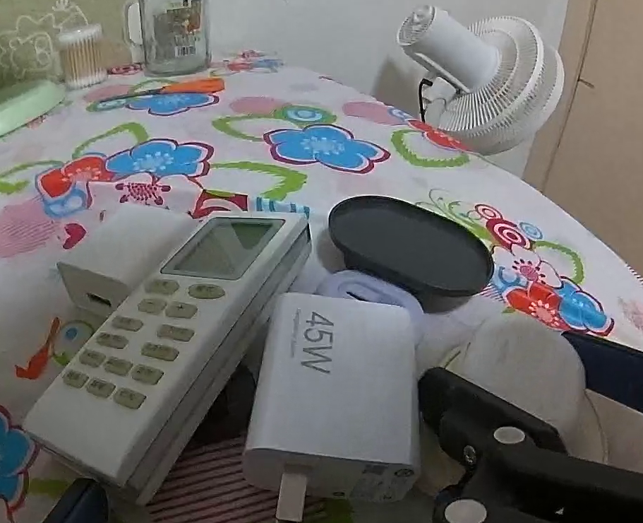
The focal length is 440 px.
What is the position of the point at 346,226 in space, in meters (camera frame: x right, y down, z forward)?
(0.011, -0.015, 0.188)

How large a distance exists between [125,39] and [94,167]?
358mm

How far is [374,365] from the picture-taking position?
0.391ft

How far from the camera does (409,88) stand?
0.85m

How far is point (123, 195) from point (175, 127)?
108mm

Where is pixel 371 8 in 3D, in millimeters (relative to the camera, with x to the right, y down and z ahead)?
(101, -462, 688)

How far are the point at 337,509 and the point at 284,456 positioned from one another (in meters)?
0.03

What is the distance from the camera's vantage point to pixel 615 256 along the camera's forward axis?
0.24 m

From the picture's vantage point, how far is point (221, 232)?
16.4 centimetres

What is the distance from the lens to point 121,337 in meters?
0.12

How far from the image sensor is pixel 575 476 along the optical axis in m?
0.06

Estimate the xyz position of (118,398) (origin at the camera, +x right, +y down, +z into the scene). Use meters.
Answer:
(-0.053, 0.035, 0.101)

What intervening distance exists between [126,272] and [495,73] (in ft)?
2.27

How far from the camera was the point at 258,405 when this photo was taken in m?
0.11

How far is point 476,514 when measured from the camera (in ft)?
0.19

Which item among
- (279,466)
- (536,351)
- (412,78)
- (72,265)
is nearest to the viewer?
(279,466)

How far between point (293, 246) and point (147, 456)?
9.7 cm

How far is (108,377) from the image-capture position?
0.350 feet

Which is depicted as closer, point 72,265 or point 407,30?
point 72,265

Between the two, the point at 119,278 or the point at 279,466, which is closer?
the point at 279,466

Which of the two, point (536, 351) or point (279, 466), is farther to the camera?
point (536, 351)

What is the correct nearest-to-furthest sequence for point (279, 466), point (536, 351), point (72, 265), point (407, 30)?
point (279, 466) < point (536, 351) < point (72, 265) < point (407, 30)

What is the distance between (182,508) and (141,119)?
0.32 meters
